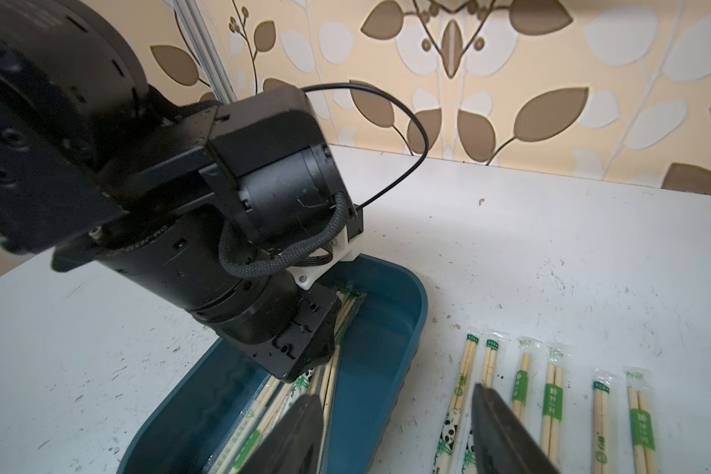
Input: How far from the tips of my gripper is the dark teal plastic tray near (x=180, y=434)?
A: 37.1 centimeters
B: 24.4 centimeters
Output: B
